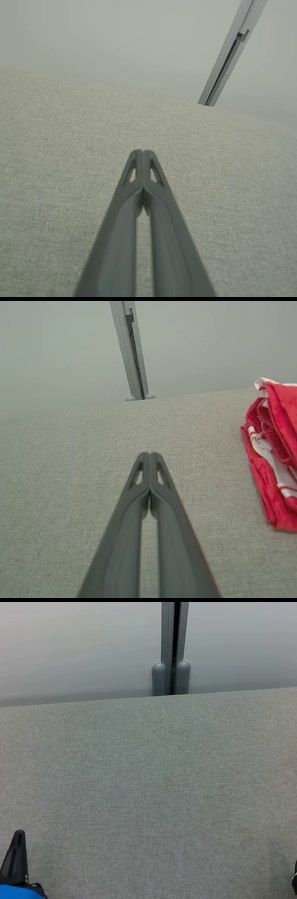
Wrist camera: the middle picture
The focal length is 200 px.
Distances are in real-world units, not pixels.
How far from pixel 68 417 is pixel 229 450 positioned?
312 millimetres

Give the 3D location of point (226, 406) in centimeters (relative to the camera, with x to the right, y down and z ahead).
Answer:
(13.4, -7.3, 34.0)

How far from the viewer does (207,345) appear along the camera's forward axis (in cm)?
58.4

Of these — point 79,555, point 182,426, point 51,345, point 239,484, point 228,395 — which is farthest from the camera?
point 51,345

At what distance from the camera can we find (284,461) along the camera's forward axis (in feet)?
0.59

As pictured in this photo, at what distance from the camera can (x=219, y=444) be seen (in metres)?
0.26

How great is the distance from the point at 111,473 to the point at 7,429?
29.5 cm

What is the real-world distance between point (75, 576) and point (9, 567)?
0.07 metres

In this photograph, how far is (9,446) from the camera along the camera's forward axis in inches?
13.45

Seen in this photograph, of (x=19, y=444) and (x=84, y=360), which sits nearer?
(x=19, y=444)

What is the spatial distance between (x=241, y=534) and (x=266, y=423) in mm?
126

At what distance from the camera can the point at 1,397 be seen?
76.6 centimetres

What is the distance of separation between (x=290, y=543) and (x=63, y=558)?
196mm

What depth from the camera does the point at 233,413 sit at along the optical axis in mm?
317

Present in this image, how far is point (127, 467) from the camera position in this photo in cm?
25.2

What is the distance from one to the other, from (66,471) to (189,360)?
52.2 centimetres

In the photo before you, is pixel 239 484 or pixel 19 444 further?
pixel 19 444

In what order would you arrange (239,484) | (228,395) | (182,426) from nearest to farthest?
(239,484) → (182,426) → (228,395)

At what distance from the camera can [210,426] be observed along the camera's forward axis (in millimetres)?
296

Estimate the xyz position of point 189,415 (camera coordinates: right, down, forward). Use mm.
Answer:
(68, -57, 332)

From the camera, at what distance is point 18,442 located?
351 mm

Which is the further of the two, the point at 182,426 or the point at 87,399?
the point at 87,399

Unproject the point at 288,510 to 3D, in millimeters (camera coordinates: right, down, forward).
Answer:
(122, 52, 171)
